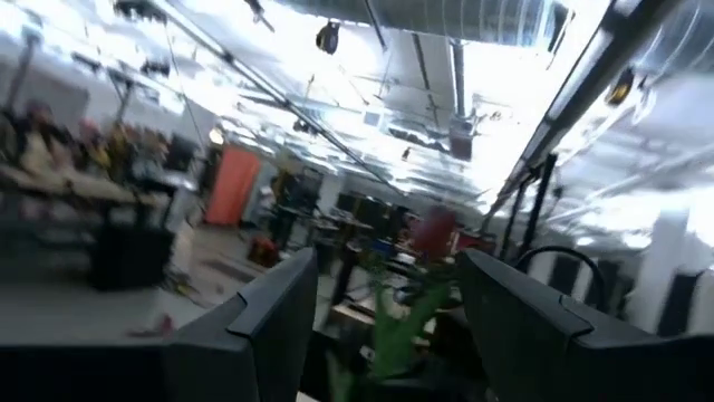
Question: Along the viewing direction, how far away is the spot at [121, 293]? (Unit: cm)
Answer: Approx. 309 centimetres.

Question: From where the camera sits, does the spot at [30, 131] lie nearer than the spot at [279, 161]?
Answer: Yes.

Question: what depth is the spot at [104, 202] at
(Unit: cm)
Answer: Approx. 324 centimetres.

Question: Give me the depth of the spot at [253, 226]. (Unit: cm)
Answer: Approx. 563 centimetres.

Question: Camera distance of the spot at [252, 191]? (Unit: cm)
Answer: Approx. 557 centimetres.

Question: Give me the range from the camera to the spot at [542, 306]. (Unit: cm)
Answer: Approx. 7 centimetres.

